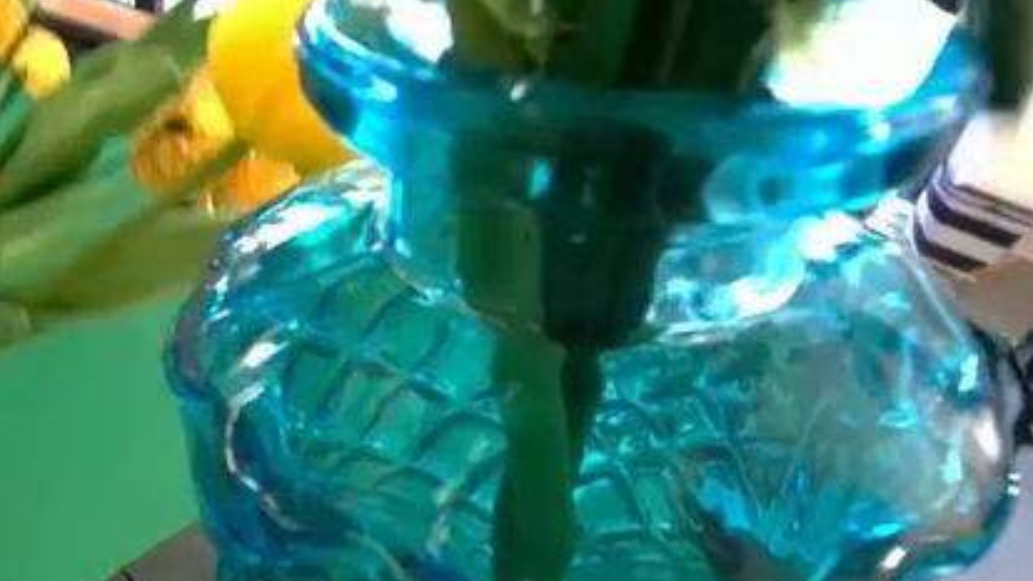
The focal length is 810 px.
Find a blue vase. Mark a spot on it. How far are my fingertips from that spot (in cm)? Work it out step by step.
Where the fingertips would meet: pixel (479, 518), depth ≈ 11.0 cm
Blue vase: pixel (587, 253), depth ≈ 5.6 cm
Ahead = object depth − fingertip depth = 5.6 − 11.0 = -5.4 cm
Right of the fingertips ≈ 0.3 cm
Down from the fingertips ≈ -2.8 cm
Total distance = √(ahead² + right² + down²) = √((-5.4)² + 0.3² + (-2.8)²) = 6.1 cm
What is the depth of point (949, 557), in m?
0.061
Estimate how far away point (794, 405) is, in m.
0.062
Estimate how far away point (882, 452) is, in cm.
6.2
